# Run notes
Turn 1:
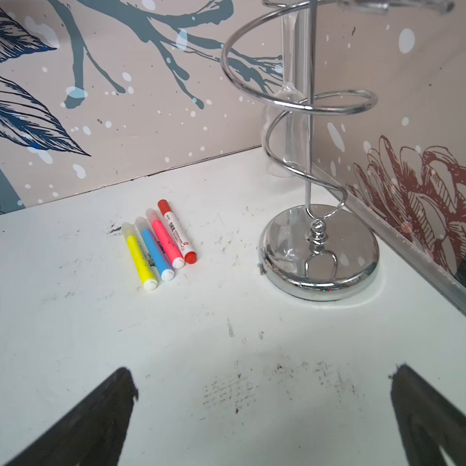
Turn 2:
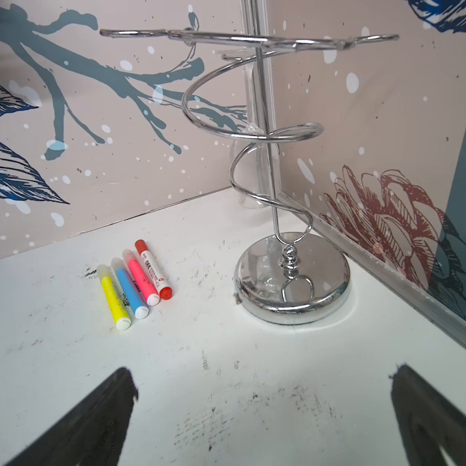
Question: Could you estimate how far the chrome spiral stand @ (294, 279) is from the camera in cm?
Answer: Around 31.4 centimeters.

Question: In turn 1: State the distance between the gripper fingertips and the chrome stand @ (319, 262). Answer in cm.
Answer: It's 21.7 centimeters.

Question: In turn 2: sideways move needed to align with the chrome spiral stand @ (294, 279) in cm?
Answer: About 4.0 centimeters right, I think.

